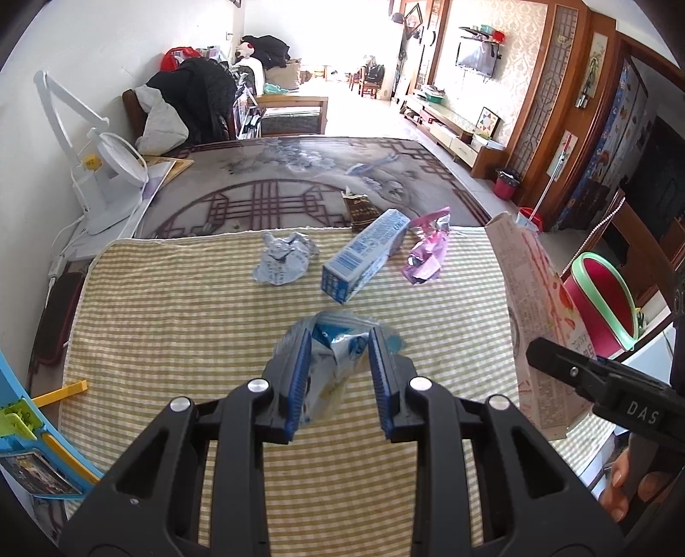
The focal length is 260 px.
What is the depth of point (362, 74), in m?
3.87
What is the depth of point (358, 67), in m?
3.94
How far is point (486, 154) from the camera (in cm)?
216.7
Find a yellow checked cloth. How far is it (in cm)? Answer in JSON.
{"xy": [180, 325], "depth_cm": 26.2}
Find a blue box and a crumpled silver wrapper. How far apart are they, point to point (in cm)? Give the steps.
Blue box: pixel (364, 254), depth ≈ 30.1 cm
Crumpled silver wrapper: pixel (282, 256), depth ≈ 29.7 cm
Gap in the image plane ≈ 9.4 cm
Depth gap = 30.1 - 29.7 = 0.4 cm
Total distance = √(gap in the image plane² + depth gap²) = √(9.4² + 0.4²) = 9.4 cm
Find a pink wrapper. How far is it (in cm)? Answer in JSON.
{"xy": [425, 248], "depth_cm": 31.6}
